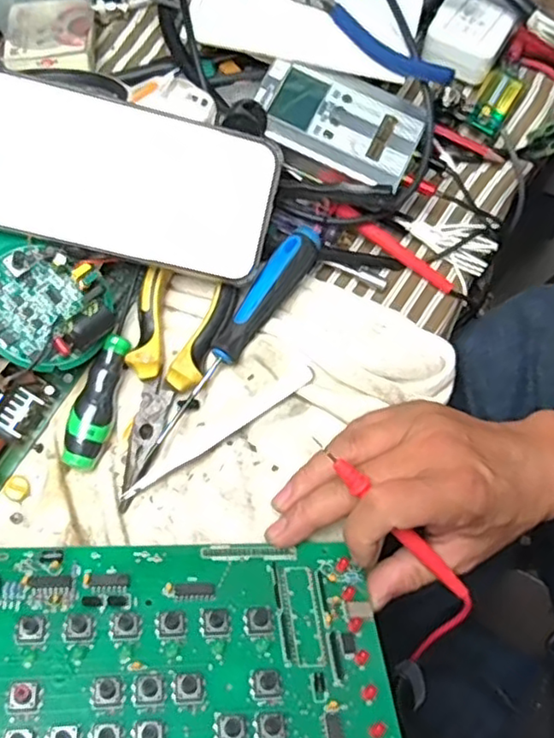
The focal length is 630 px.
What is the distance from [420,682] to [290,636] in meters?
0.160

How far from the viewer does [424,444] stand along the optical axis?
32.7 centimetres

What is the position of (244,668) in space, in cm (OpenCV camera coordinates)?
(-1.5, 14.2, 28.4)

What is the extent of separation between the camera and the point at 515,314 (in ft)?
1.408

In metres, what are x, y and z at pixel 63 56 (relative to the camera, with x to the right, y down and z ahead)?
(-0.137, -0.198, 0.413)

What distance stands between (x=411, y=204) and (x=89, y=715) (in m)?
0.354

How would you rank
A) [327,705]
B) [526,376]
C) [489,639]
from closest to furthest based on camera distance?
[327,705] → [526,376] → [489,639]

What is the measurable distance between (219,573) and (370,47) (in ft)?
1.056

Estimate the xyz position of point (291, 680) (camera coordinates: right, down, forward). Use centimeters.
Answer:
(0.7, 14.7, 28.5)

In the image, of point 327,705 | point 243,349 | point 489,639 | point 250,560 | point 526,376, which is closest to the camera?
point 327,705

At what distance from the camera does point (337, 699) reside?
0.282 meters

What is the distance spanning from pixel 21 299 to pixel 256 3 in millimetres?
239

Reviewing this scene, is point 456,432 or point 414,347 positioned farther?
point 414,347

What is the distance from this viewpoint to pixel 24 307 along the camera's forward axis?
335mm

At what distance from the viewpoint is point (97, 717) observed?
255mm

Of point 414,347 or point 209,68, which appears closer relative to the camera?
point 414,347

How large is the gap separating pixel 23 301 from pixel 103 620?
0.567 ft

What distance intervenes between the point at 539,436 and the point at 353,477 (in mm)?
119

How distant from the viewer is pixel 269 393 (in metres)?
0.365

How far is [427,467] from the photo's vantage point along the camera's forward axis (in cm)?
31.8

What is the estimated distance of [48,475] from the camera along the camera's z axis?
0.348 metres

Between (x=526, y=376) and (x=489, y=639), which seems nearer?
(x=526, y=376)

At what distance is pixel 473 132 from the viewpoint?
44.1cm
